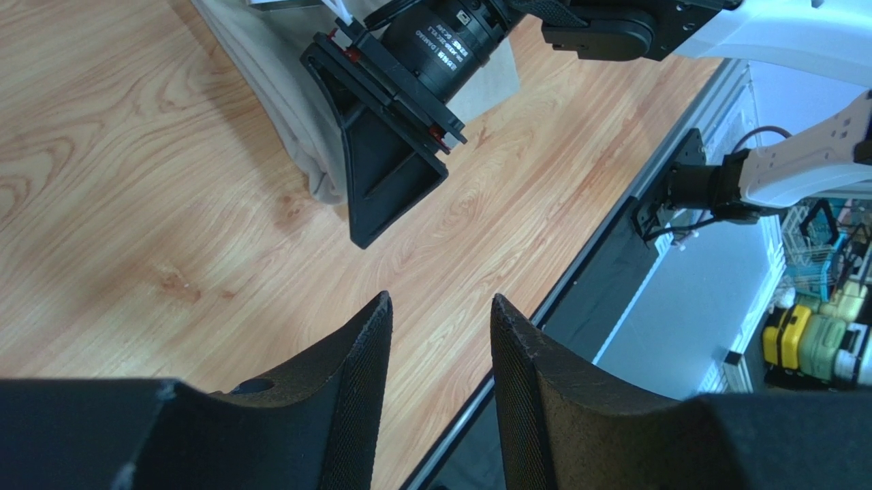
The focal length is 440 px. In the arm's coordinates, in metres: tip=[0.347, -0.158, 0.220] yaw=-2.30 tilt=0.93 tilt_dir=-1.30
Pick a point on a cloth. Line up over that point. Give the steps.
Cloth: pixel (264, 38)
Where the gripper would land: (271, 242)
Error right in the picture: about -0.007 m
Error up in the picture: about 0.132 m
Picture right, in the arm's axes = (cos(yaw), sin(yaw)) = (cos(-2.30), sin(-2.30)) = (-0.666, -0.746)
Picture up, in the arm's axes = (-sin(yaw), cos(yaw)) = (0.746, -0.666)
Move = error right * picture right + error up * picture up = -0.007 * (-0.666, -0.746) + 0.132 * (0.746, -0.666) = (0.103, -0.083) m
Target = tip + move = (0.347, -0.158) + (0.103, -0.083) = (0.450, -0.241) m
Distance to move = sqrt(0.103^2 + (-0.083)^2) = 0.132 m
Lined up before moving (within 0.02 m)? 0.132 >= 0.02, so no
